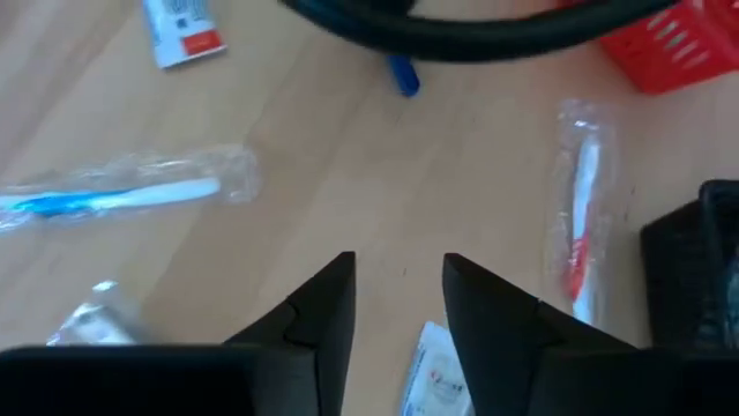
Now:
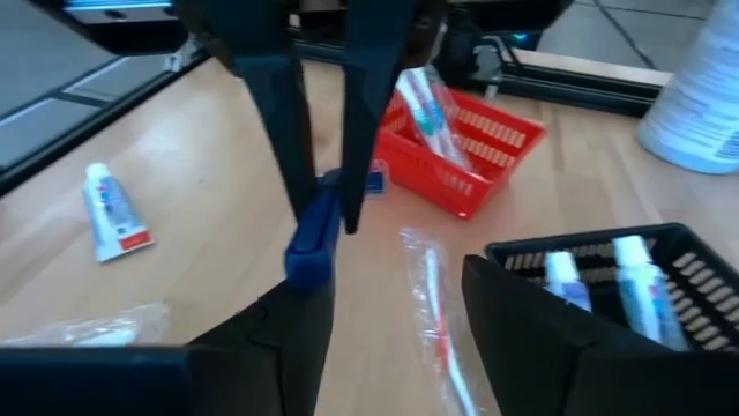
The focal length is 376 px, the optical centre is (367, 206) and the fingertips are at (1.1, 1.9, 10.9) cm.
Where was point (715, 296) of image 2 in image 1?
out of view
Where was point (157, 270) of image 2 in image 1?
[235, 90]
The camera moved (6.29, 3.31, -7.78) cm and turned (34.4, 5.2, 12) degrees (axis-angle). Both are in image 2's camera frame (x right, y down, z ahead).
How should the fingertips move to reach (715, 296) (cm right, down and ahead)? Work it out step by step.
Match in image 1: out of view, so can't triangulate
Depth ~ 23.8 cm
Right of the camera ~ 22.3 cm
Down from the camera ~ 5.8 cm
Offset = (right, down, depth) - fingertips = (22.3, 5.8, 23.8) - (1.1, 1.9, 10.9) = (21.2, 3.9, 12.9) cm
Between the fingers? no
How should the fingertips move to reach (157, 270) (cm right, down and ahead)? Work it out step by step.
Match in image 1: (235, 90)
Lens distortion: small
Corrected for the turn = (235, 90) rotated by (-34.4, -5.2, -12) degrees = (193, 358)
Disparity in y = 358 - 270 = 88 px
Pixels from centre = 358 - 206 = 152 px
Depth = (focal length * move down - pixels from centre * move ahead) / disparity = (376 * 3.31 - 152 * (-7.78)) / 88 = (1244.56 - (-1182.56)) / 88 = 2427.12 / 88 = 27.6 cm
Right of the camera ~ -15.6 cm
Down from the camera ~ 4.8 cm
Offset = (right, down, depth) - fingertips = (-15.6, 4.8, 27.6) - (1.1, 1.9, 10.9) = (-16.7, 2.9, 16.7) cm
Between the fingers? no
